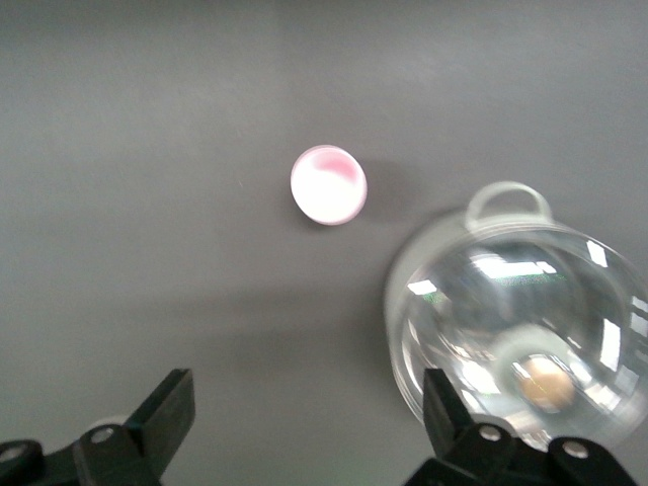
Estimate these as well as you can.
Q1. what's the real distance the point at [143, 390] to the cup @ [327, 186]
(in centimetres) Round it.
A1. 42 cm

Q2. Is the point at [143, 390] more remote from the camera than the cup @ [327, 186]?
A2. yes

Q3. Where along the depth axis is the point at [548, 323], counting from the camera in centimetres? Round it.
A3. 45 cm

Q4. Can you tell me which is farther away, the point at [107, 80] or the point at [413, 348]?
A4. the point at [107, 80]

Q5. How far is the point at [413, 348] away from the point at [443, 467] in centimetres? Round it.
A5. 33 cm

Q6. Between the point at [66, 293] and the point at [443, 467], what's closest to the camera?
A6. the point at [443, 467]

